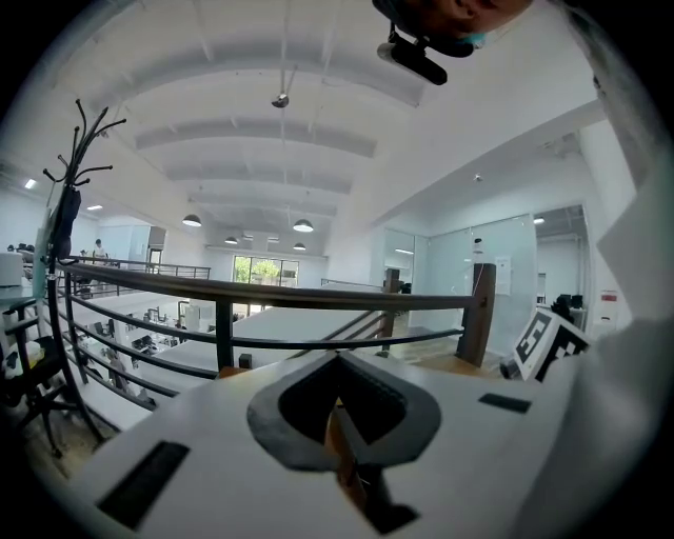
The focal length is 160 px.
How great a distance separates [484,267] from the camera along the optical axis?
1004 millimetres

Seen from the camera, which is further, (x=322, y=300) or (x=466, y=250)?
(x=466, y=250)

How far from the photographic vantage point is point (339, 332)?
7.319ft

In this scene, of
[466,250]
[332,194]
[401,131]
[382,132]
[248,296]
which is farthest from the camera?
[332,194]

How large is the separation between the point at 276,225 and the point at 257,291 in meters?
6.342

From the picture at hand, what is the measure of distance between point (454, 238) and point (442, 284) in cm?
112.1

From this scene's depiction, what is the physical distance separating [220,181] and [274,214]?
7.539ft

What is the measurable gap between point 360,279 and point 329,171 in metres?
2.911

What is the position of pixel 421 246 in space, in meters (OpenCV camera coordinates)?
(2.231, -0.654, 3.903)

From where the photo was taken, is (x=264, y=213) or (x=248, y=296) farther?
(x=264, y=213)

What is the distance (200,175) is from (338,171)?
3.961 meters

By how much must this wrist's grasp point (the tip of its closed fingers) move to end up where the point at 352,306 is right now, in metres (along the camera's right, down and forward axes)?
(0.055, 0.095, 0.546)

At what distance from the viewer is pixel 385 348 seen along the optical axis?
242.8cm

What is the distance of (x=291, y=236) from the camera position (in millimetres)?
6230

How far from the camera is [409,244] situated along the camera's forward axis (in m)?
4.092

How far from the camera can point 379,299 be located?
68.3 centimetres

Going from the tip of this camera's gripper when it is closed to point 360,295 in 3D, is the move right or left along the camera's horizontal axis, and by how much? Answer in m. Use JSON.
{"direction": "right", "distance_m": 0.091}

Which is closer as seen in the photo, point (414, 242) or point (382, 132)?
point (382, 132)

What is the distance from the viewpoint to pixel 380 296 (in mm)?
692

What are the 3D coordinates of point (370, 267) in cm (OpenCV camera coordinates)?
(72.8, -8.1, 347.8)

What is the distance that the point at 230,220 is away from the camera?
568.0 centimetres

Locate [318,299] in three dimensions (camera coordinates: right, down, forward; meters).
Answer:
(-0.072, 0.109, 0.612)

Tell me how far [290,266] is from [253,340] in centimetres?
599.4

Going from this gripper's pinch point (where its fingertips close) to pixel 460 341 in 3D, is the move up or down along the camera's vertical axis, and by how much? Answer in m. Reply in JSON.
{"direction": "down", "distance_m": 0.455}

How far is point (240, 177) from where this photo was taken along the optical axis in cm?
365.2

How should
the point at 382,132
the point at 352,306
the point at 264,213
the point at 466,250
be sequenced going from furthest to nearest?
the point at 264,213 → the point at 466,250 → the point at 382,132 → the point at 352,306

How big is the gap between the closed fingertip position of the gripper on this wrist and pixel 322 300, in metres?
0.514
